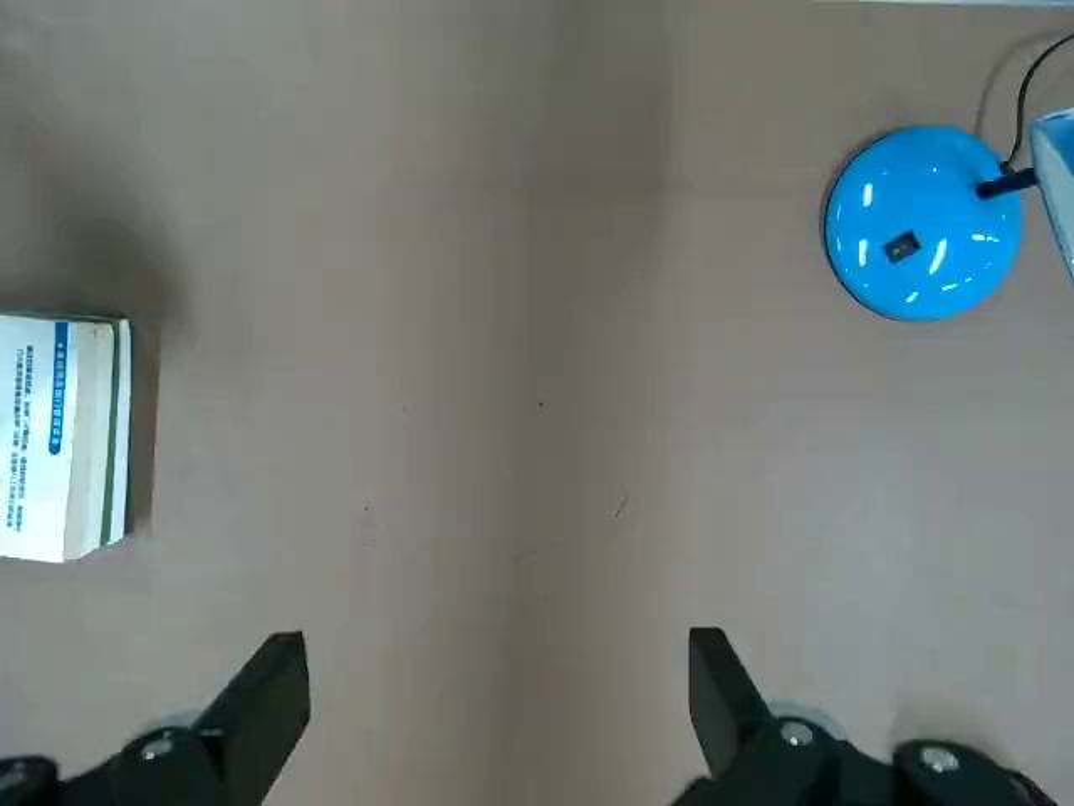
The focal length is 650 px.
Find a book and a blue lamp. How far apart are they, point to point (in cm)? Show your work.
Book: at (64, 368), depth ≈ 44.1 cm
Blue lamp: at (923, 217), depth ≈ 45.4 cm
Difference in the image plane ≈ 60.6 cm
Depth difference = 45.4 - 44.1 = 1.3 cm
Distance = √(difference in the image plane² + depth difference²) = √(60.6² + 1.3²) = 60.6 cm
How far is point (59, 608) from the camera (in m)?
0.504
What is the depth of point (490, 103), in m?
0.474
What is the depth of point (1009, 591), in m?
0.496
